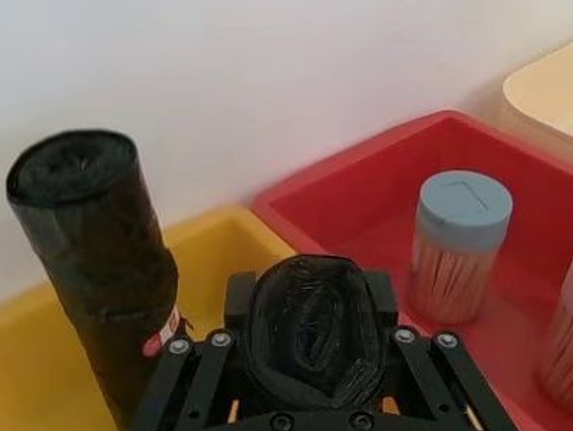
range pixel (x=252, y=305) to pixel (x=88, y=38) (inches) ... 6.1
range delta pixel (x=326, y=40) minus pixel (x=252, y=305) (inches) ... 6.8
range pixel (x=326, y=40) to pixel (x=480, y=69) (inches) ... 6.6
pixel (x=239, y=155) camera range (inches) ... 12.9
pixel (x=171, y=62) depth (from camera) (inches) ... 10.8
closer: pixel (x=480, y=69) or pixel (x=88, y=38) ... pixel (x=88, y=38)
